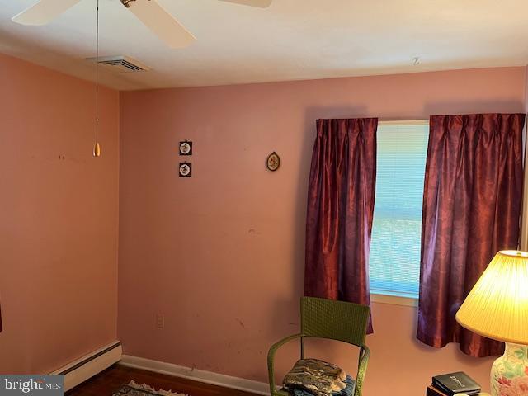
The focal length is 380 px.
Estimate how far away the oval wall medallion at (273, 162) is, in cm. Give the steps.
Endpoints: (273, 151), (273, 171)
Physical size ≈ 16.1 cm
Apparent size = 171 − 151 = 20 px
Depth = focal length × physical size ÷ apparent size = 380 × 16.1 ÷ 20 = 305.9 cm
